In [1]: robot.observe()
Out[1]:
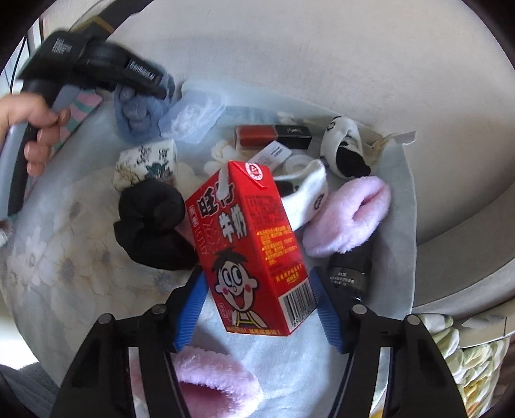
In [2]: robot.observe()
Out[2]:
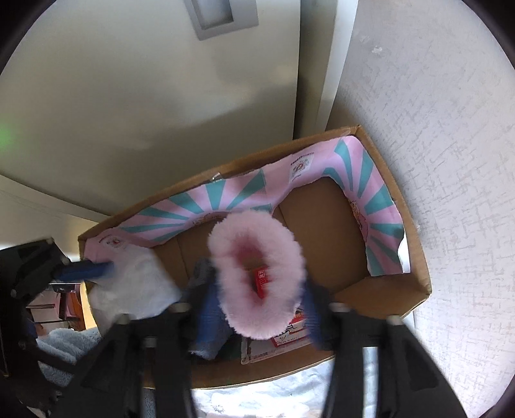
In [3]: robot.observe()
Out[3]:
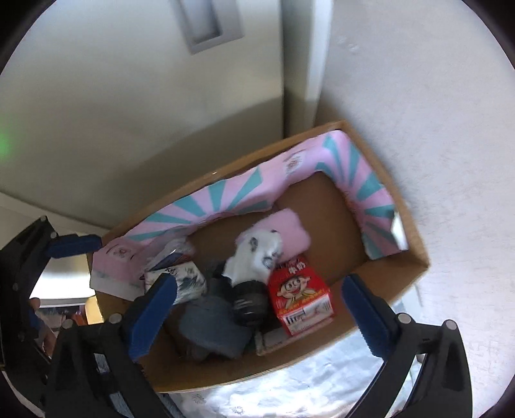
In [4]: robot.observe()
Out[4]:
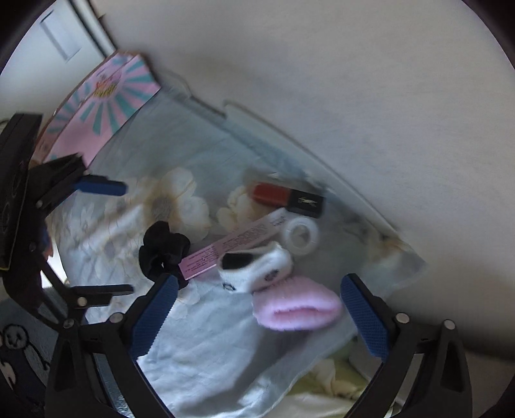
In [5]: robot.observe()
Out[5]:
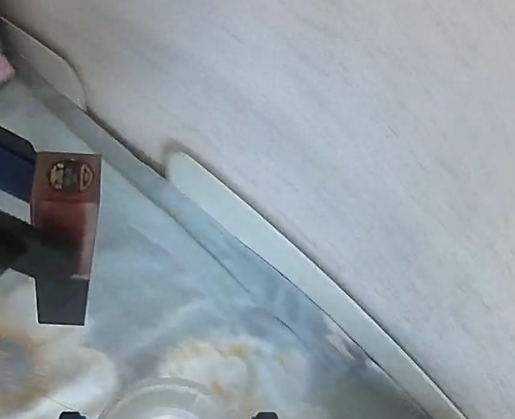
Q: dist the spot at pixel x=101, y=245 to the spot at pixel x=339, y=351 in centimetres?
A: It comes to 15.7 centimetres.
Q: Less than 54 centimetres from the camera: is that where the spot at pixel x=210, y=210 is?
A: yes
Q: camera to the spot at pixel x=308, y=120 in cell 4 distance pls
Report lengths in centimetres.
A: Somewhere near 15.4 centimetres.
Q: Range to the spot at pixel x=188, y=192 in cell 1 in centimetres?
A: It's roughly 18.0 centimetres from the lens.
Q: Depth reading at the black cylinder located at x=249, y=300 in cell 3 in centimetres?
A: Estimated at 15.1 centimetres.
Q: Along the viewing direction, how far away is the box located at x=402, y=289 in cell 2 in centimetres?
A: It's 13.8 centimetres away.
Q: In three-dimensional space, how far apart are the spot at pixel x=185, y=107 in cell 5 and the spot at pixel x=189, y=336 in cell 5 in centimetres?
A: Looks like 12.9 centimetres.
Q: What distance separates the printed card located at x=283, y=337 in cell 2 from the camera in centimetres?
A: Somewhere near 14.9 centimetres.
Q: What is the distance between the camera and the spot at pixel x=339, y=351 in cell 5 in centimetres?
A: 25.5 centimetres, roughly.
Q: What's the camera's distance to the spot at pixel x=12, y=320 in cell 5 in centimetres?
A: Roughly 24.1 centimetres from the viewpoint.
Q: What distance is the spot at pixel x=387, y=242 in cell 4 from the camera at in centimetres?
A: That's 16.6 centimetres.
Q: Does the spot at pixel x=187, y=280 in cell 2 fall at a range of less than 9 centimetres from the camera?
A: no
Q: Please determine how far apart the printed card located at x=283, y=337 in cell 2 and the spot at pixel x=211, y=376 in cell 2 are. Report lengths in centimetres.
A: I get 7.8 centimetres.
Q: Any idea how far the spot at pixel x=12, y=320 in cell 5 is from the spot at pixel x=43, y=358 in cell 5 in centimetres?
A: I get 3.1 centimetres.
